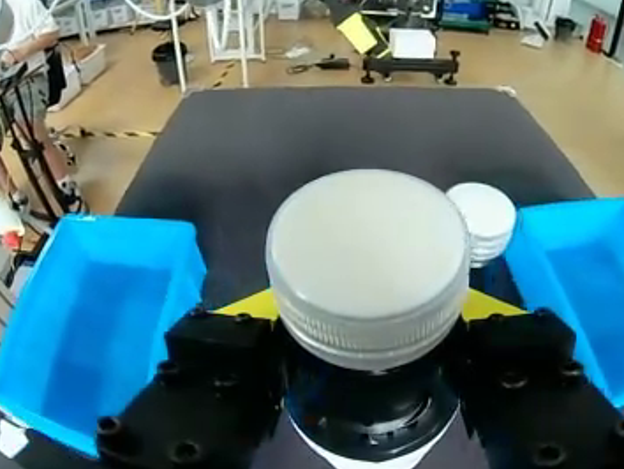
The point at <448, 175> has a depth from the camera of 0.49 metres.
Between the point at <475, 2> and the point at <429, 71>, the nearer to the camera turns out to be the point at <429, 71>.
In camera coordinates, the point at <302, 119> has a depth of 0.61 metres.
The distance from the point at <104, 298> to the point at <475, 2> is 4.15 metres.
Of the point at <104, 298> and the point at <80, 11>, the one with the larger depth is the point at <80, 11>.
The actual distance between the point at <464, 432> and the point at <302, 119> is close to 0.52 metres.
